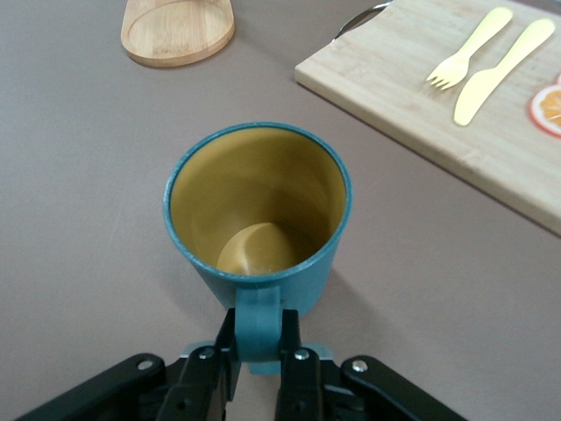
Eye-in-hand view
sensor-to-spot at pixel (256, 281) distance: 12 centimetres
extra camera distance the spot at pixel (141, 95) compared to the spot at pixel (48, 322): 12 centimetres
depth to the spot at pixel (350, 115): 32 centimetres
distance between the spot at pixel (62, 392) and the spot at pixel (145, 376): 15 centimetres
